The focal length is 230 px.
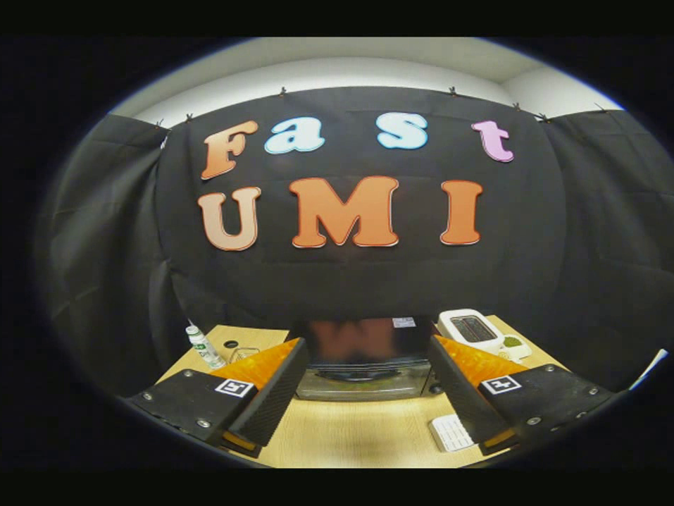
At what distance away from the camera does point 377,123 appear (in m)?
0.660

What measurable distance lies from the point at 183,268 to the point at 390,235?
886mm

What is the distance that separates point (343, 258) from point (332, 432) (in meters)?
0.616

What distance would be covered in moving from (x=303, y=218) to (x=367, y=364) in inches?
22.22

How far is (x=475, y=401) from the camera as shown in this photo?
58 millimetres

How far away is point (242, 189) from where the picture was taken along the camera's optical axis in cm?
76.1

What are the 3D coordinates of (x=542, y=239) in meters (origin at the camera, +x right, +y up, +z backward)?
(0.858, 0.078, -0.683)

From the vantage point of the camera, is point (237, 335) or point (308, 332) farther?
point (237, 335)

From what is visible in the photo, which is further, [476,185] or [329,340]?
[476,185]

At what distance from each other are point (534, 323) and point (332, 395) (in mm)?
1027

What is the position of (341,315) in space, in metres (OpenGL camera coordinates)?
(0.012, -0.274, -0.859)

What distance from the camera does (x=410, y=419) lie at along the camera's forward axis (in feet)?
1.171

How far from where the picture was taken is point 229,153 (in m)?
0.731

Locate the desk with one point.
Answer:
[349, 435]

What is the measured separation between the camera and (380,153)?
2.254ft

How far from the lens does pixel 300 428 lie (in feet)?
1.158

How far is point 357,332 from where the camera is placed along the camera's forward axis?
1.610ft

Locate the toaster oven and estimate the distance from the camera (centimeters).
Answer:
(363, 358), 39.3 centimeters
